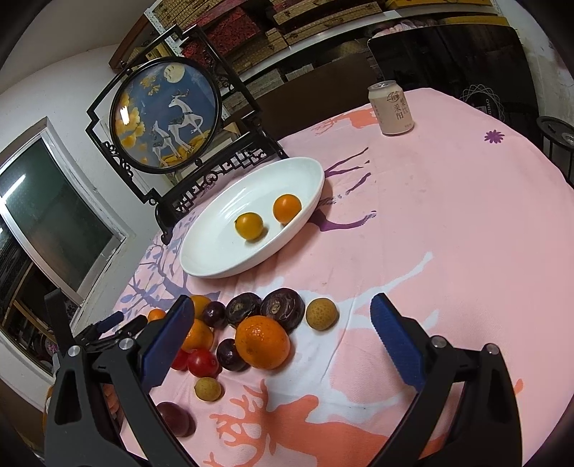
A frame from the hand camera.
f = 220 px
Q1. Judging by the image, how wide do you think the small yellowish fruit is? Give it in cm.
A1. 2.6 cm.

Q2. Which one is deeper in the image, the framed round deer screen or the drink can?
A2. The framed round deer screen.

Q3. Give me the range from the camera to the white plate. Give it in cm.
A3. 32.6 cm.

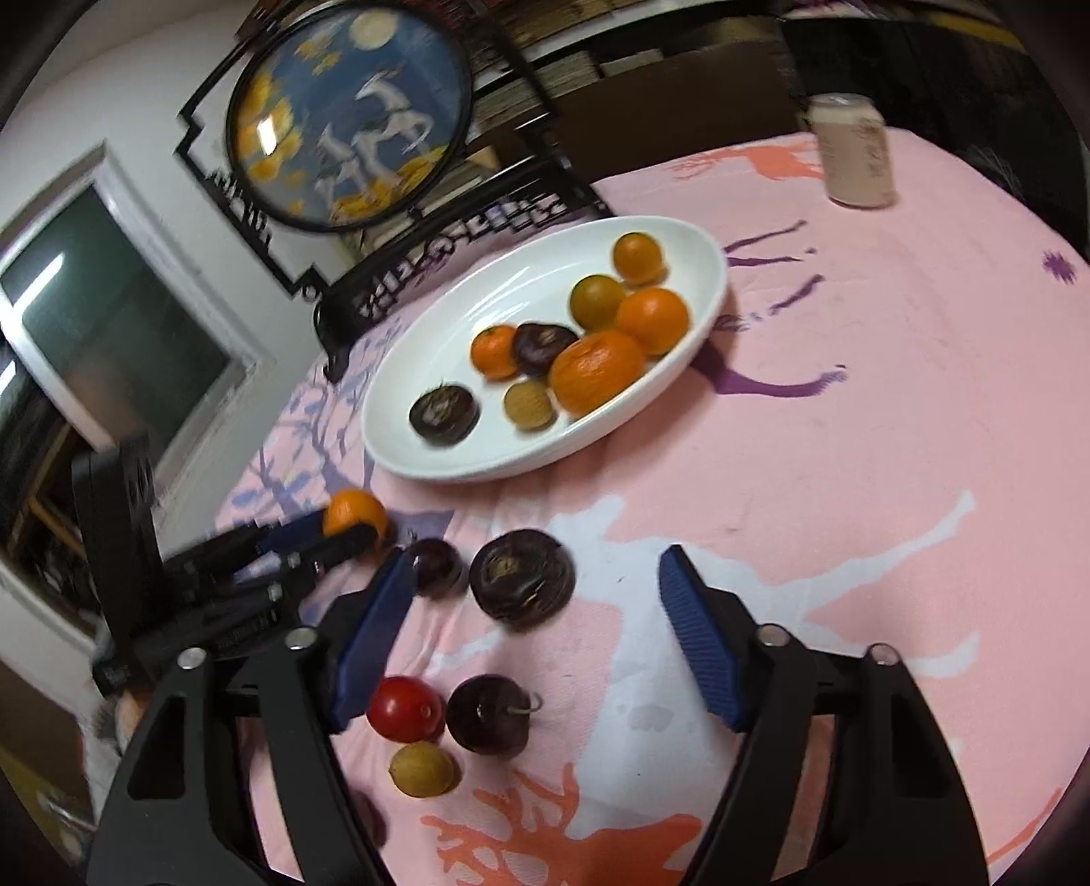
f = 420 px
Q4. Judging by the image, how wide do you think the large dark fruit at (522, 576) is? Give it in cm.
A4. 4.1 cm.

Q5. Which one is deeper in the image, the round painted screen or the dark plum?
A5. The round painted screen.

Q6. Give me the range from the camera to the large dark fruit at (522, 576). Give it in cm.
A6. 15.2 cm.

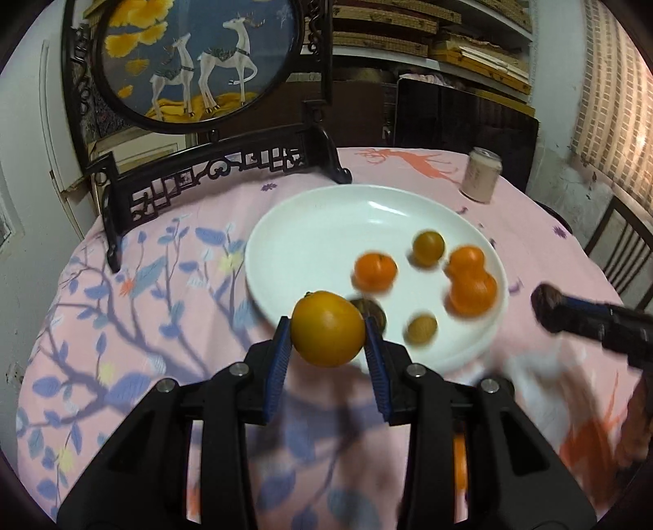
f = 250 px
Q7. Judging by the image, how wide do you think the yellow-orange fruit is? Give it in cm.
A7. 3.4 cm.

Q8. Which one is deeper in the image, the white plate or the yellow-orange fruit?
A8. The white plate.

